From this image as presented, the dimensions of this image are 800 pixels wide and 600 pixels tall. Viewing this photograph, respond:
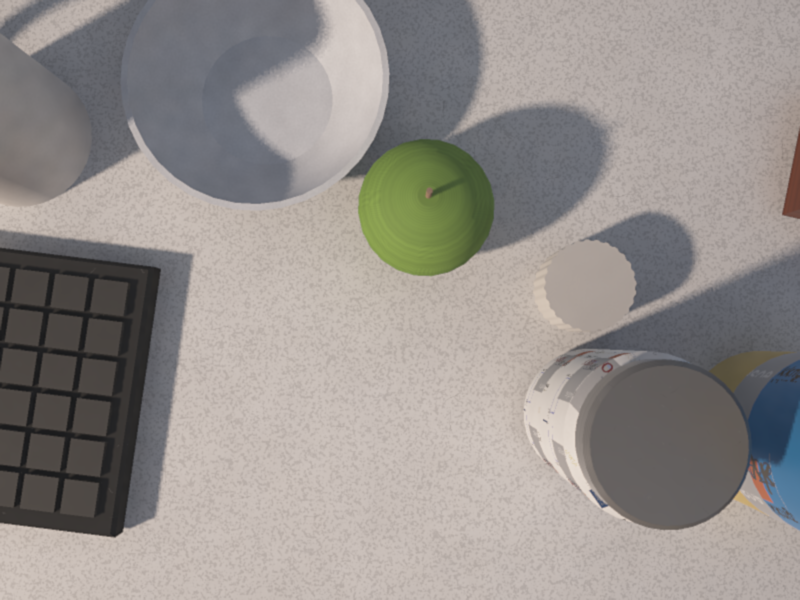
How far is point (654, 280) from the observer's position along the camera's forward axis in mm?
359

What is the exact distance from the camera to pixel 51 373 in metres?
0.339

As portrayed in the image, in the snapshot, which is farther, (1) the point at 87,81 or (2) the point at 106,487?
(1) the point at 87,81

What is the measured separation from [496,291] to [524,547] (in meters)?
0.126

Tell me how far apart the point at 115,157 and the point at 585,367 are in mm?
251

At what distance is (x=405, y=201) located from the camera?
0.304m

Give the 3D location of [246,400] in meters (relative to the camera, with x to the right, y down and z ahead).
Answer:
(-0.076, 0.050, 0.355)

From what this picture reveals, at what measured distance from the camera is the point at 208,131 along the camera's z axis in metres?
0.358

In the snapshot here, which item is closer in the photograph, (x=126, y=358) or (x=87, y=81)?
(x=126, y=358)

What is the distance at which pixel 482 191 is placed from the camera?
1.025 feet

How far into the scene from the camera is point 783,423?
0.878 feet

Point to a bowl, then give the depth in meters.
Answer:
(254, 95), 0.360 meters

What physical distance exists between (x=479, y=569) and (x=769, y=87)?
0.283 meters

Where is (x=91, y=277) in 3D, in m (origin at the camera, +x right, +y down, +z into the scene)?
(-0.148, -0.011, 0.344)

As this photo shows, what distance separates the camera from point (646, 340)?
1.172 ft

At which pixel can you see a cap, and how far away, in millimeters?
(585,287), 331 millimeters

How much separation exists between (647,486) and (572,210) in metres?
0.159

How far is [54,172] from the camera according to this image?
0.340 meters
